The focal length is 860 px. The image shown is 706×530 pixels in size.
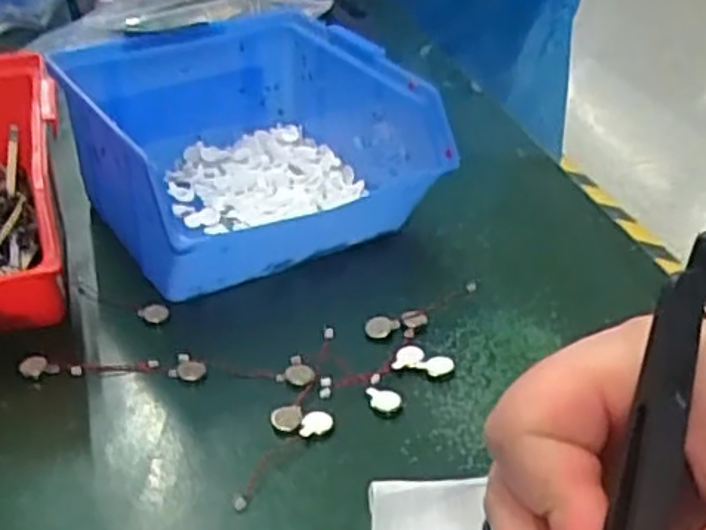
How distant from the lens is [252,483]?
0.252 meters

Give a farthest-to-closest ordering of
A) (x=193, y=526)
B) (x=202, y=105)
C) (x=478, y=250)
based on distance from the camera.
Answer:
(x=202, y=105) > (x=478, y=250) > (x=193, y=526)

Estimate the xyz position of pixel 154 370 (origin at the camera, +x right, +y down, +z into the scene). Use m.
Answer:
(-0.069, 0.037, 0.295)

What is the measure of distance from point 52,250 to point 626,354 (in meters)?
0.179

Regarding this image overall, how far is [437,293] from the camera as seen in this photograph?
1.109ft

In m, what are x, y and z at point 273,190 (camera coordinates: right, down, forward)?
(-0.036, -0.033, 0.394)

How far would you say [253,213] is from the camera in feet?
1.236

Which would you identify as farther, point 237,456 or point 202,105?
point 202,105

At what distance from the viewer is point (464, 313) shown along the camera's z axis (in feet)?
1.069

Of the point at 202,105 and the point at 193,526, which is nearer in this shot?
the point at 193,526

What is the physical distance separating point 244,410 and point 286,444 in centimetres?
2.1

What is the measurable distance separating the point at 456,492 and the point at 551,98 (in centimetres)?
64.3

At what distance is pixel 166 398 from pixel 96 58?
0.535 ft

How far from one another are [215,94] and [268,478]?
0.217 metres

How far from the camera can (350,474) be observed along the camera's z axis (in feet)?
0.842

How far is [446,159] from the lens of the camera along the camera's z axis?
0.342m

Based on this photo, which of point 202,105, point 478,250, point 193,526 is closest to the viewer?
point 193,526

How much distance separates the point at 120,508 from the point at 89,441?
3.2 centimetres

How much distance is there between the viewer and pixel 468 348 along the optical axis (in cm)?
30.6

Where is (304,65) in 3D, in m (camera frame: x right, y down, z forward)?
(-0.023, -0.089, 0.405)

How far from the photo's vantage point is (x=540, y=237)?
377mm

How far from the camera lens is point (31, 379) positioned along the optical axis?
11.37 inches
